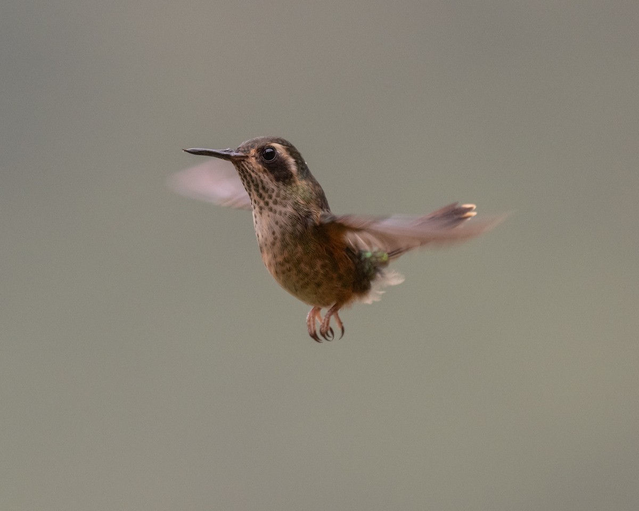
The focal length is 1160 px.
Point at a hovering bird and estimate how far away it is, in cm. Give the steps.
Pixel: (312, 226)
Endpoints: (179, 172), (473, 236)
Span in pixels = sqrt((473 - 179)**2 + (236 - 172)**2) = 301 px
Actual span ~ 6.4 cm
Distance from the camera = focal length * actual span / span in pixels = 1160 * 6.4 / 301 = 24.7 cm
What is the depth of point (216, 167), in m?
0.271
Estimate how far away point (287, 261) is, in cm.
24.7
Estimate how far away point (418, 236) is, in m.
0.208
